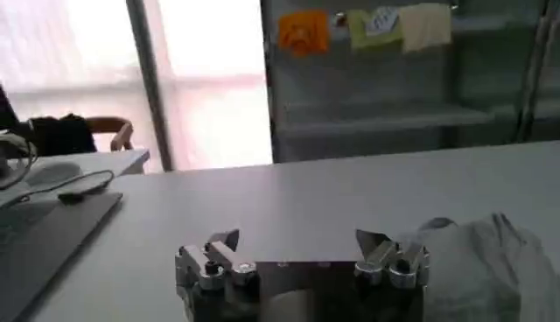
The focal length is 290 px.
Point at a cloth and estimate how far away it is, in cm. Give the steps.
Location: (424, 18)
Edge pixels: (403, 29), (450, 23)
Size in pixels = √((450 − 403)² + (29 − 23)²) = 47 px
True size ≈ 18.2 cm
Depth = focal length × true size / size in pixels = 290 × 18.2 / 47 = 112.3 cm
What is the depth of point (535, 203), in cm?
41.5
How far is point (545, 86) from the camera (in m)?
1.515
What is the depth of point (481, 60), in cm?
124.2
